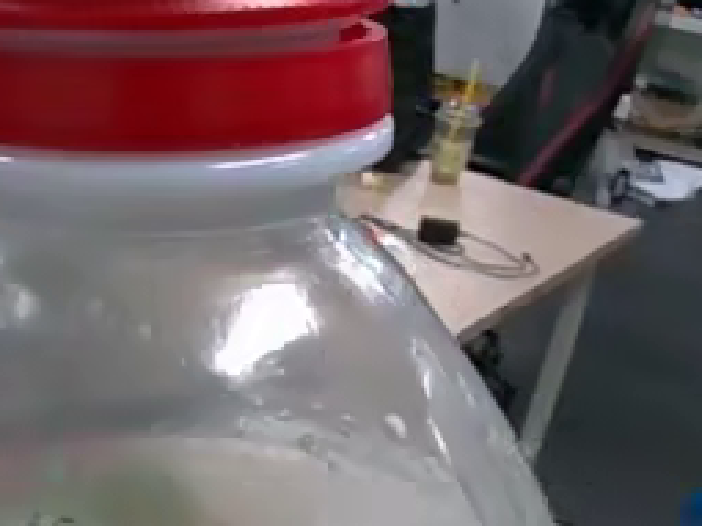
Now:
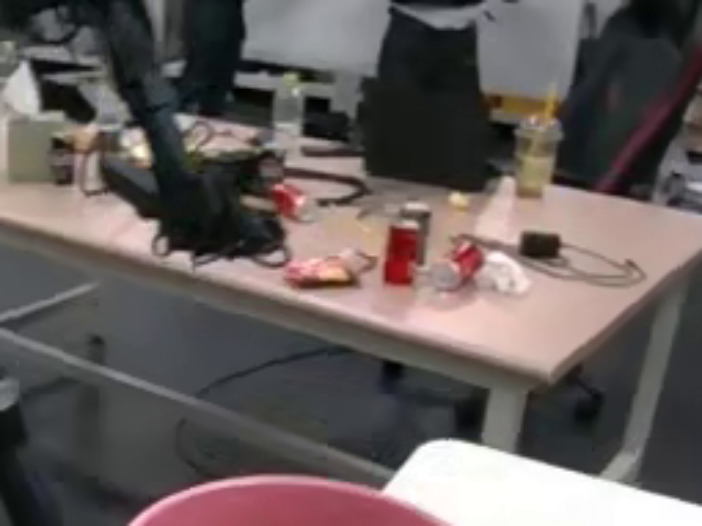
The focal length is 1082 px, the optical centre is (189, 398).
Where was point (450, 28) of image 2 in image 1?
[410, 6]
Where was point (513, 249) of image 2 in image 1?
[411, 233]
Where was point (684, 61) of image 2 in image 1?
[615, 57]
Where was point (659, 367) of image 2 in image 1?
[560, 362]
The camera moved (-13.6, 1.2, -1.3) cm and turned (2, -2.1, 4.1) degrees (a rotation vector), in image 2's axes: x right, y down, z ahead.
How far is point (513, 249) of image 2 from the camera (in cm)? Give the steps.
In image 1: (411, 233)
Lens distortion: small
Without the rotation = (411, 233) rotated by (-2, 2.1, -4.1) degrees = (440, 253)
Shift in x = 440 − 513 = -73 px
Pixels from centre = 440 − 189 = 251 px
Depth = (focal length × move right − pixels from centre × move ahead) / shift = (1082 × (-13.6) − 251 × (-1.3)) / (-73) = (-14715.2 − (-326.3)) / (-73) = -14388.9 / (-73) = 197.1 cm
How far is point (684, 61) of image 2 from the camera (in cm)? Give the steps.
In image 1: (615, 57)
Lens distortion: small
Without the rotation = (615, 57) rotated by (-2, 2.1, -4.1) degrees = (632, 62)
Shift in x = 632 − 684 = -52 px
Pixels from centre = 632 − 189 = 443 px
Depth = (focal length × move right − pixels from centre × move ahead) / shift = (1082 × (-13.6) − 443 × (-1.3)) / (-52) = (-14715.2 − (-575.9)) / (-52) = -14139.3 / (-52) = 271.9 cm
